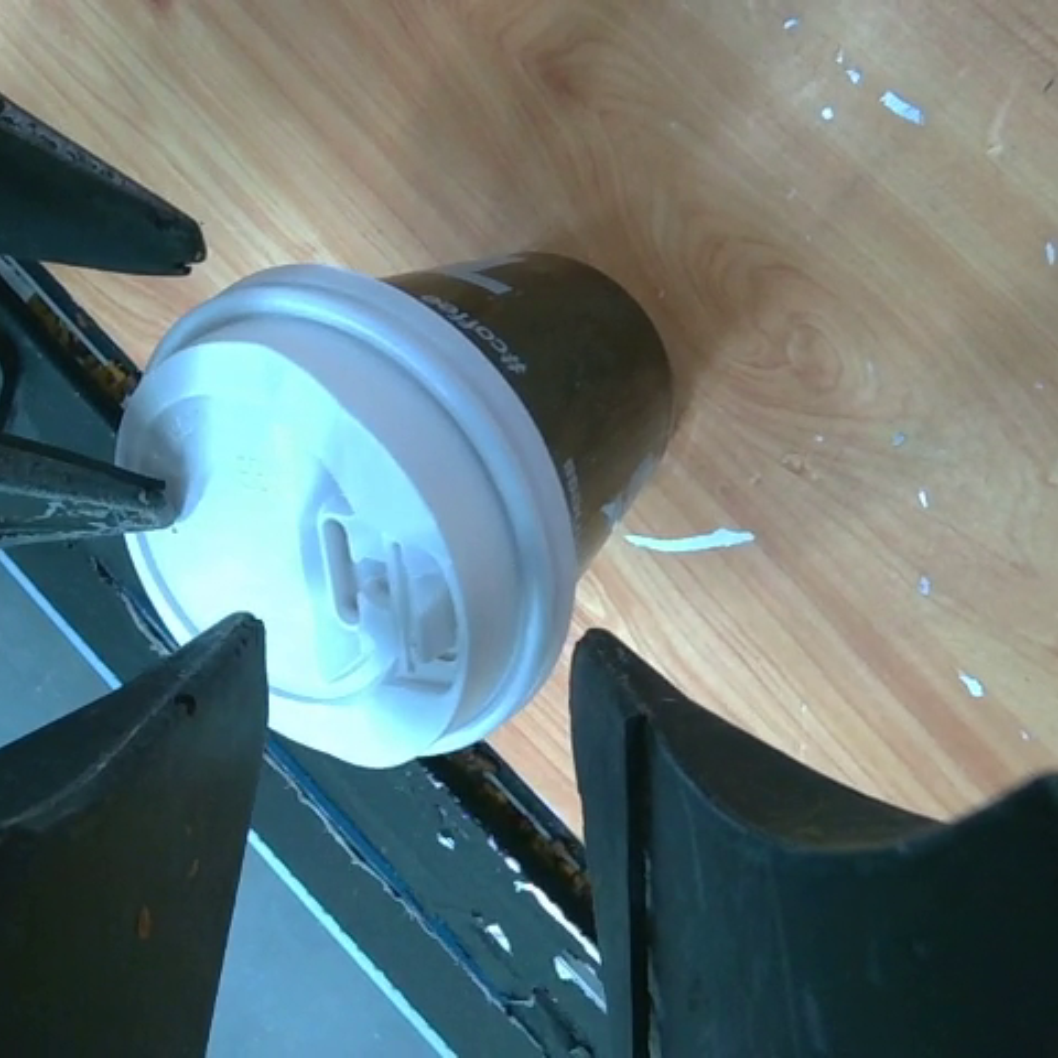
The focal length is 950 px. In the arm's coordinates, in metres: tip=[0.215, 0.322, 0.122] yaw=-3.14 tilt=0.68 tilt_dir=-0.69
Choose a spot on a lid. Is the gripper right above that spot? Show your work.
Lid: pixel (342, 510)
Where the gripper would land: (415, 638)
Error right in the picture ≈ -0.012 m
Error up in the picture ≈ 0.020 m
Picture right, in the arm's axes = (cos(yaw), sin(yaw)) = (cos(-3.14), sin(-3.14)) = (-1.000, -0.002)
Picture up, in the arm's axes = (-sin(yaw), cos(yaw)) = (0.002, -1.000)
Move = error right * picture right + error up * picture up = -0.012 * (-1.000, -0.002) + 0.020 * (0.002, -1.000) = (0.012, -0.020) m
Target = tip + move = (0.215, 0.322) + (0.012, -0.020) = (0.227, 0.302) m
Length of the move = sqrt(0.012^2 + (-0.020)^2) = 0.023 m
Lined up (within 0.02 m)? 0.023 >= 0.02, so no
